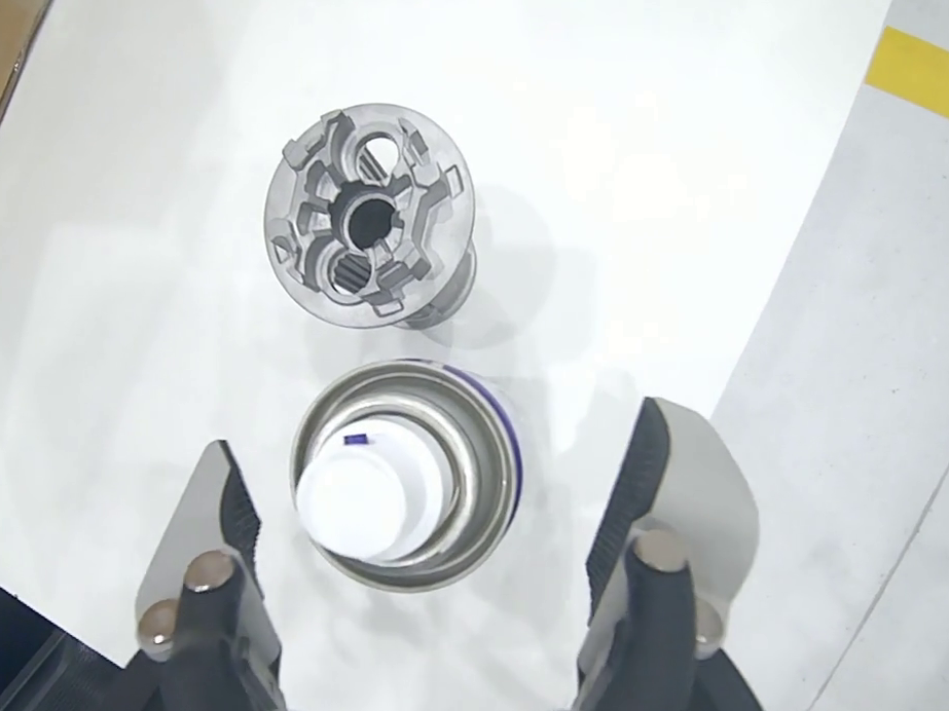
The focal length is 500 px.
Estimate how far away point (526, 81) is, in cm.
17.7
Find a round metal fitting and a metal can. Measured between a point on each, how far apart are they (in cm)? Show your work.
Round metal fitting: pixel (368, 200), depth ≈ 13.1 cm
Metal can: pixel (355, 469), depth ≈ 9.4 cm
Offset across the image ≈ 6.7 cm
Depth offset = 13.1 - 9.4 = 3.7 cm
Distance = sqrt(offset across the image^2 + depth offset^2) = sqrt(6.7^2 + 3.7^2) = 7.7 cm
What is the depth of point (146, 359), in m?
0.216
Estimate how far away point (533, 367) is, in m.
0.182
